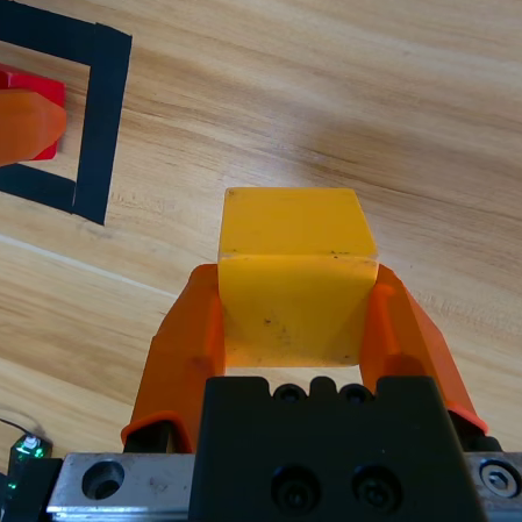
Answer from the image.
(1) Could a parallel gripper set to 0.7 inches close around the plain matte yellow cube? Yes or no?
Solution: no
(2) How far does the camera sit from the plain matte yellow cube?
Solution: 4.7 inches
